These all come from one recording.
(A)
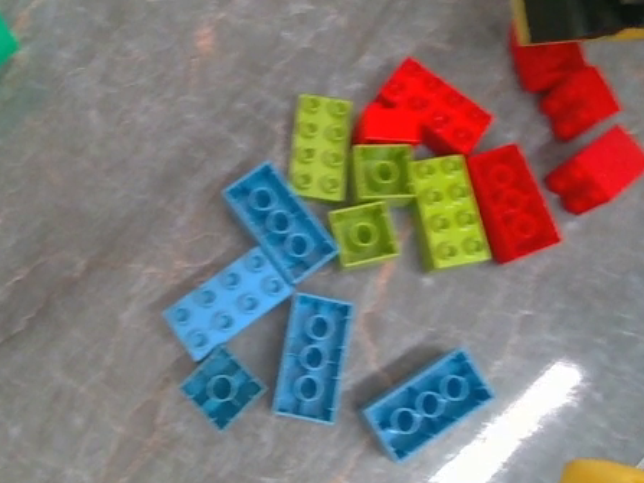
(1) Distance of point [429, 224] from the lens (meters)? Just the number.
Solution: 0.327
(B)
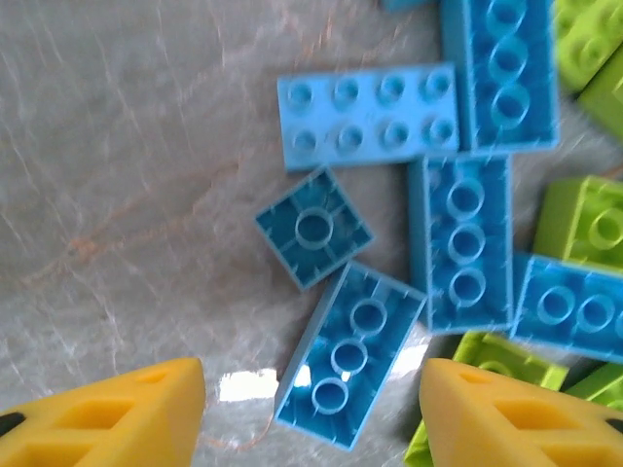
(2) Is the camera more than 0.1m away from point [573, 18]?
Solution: Yes.
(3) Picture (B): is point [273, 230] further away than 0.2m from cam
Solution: No.
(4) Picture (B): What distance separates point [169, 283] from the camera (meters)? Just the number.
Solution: 0.155
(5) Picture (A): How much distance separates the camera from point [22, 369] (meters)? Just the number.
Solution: 0.284
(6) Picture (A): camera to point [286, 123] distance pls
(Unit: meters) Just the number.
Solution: 0.348
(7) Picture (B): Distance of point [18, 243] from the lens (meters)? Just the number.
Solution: 0.151
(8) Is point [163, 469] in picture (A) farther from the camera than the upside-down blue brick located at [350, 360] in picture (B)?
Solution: Yes.
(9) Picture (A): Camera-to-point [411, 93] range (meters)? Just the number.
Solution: 0.346
